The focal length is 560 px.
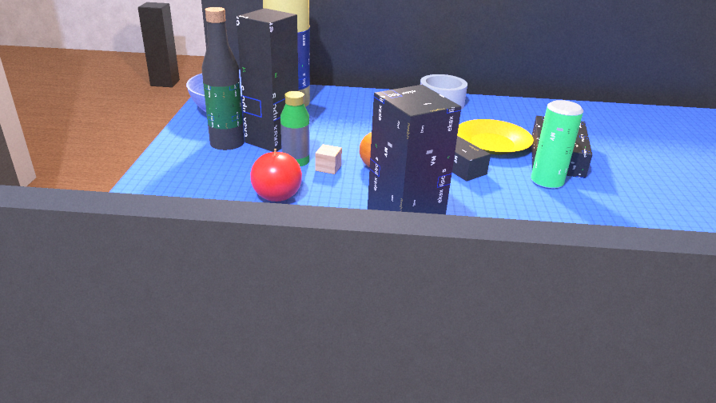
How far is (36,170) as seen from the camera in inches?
92.71

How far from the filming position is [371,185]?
2.366 feet

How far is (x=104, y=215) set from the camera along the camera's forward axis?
0.275 meters

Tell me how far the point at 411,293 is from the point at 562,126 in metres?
0.643

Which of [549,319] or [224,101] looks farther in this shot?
[224,101]

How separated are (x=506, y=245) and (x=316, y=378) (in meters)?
0.138

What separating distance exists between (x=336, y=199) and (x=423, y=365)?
1.801 ft

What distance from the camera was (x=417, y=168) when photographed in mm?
648

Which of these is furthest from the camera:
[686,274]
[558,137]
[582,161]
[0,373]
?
[582,161]

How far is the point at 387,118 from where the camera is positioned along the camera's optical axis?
2.122 ft

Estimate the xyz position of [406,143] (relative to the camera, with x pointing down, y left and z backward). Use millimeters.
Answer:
(-65, -54, -625)

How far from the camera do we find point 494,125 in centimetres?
107.8

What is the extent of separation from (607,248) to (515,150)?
28.89 inches

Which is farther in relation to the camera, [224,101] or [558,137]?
[224,101]

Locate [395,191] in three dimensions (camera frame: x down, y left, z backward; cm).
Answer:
(-1.2, -4.4, -67.1)

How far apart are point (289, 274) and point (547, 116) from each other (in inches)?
26.66

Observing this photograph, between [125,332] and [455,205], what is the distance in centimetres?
60.7

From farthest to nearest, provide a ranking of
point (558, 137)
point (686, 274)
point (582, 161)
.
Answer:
point (582, 161)
point (558, 137)
point (686, 274)

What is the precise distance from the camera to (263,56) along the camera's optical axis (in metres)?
0.893

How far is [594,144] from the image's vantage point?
1.057 meters

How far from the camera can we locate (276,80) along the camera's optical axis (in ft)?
3.006

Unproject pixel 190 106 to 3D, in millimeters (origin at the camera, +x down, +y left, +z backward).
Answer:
(-191, 338, -1132)
